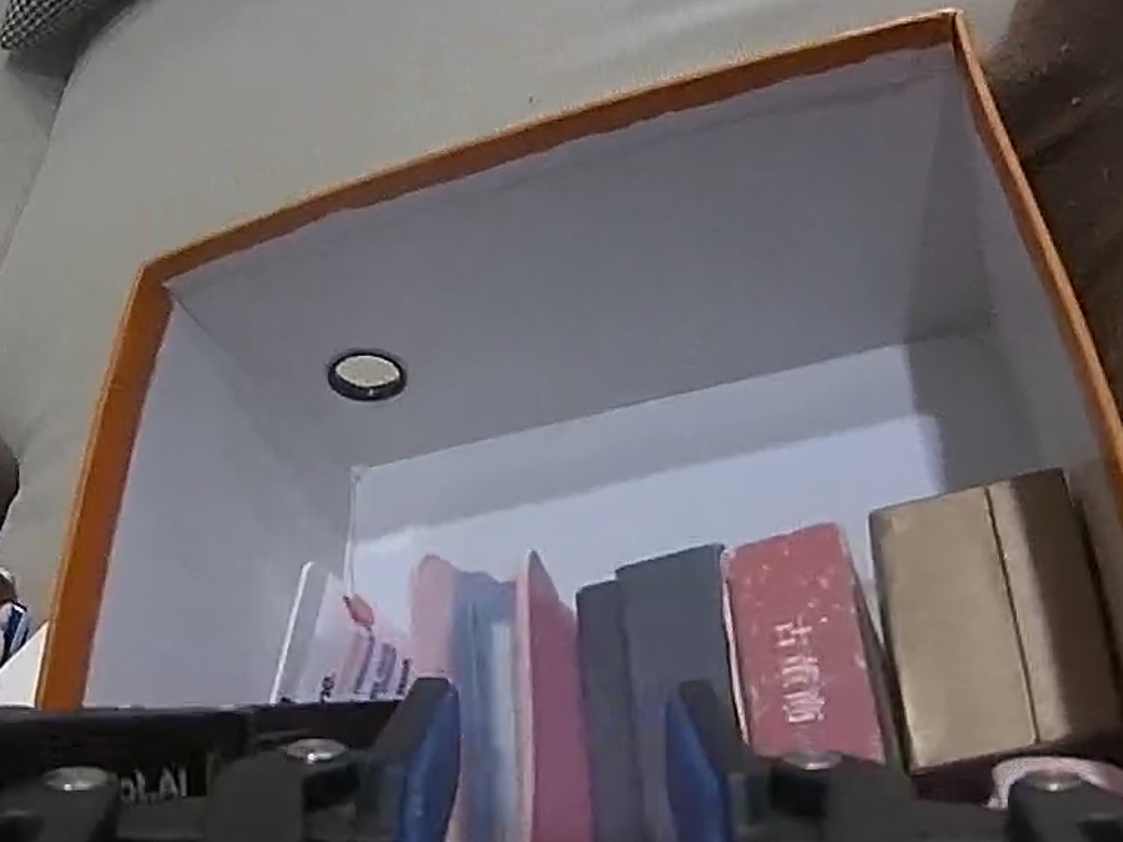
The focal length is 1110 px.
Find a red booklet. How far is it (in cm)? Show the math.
Location: (806, 640)
Edge pixels: (727, 657), (870, 639)
Apparent size = sqrt((870 - 727)^2 + (657 - 639)^2) = 144 px
Physical size ≈ 2.5 cm
Depth = focal length * physical size / apparent size = 1110 * 2.5 / 144 = 19.3 cm
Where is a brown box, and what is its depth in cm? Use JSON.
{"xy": [1005, 618], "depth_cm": 19.3}
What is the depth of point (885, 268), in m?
0.27
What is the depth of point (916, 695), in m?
0.19
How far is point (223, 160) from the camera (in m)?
0.51
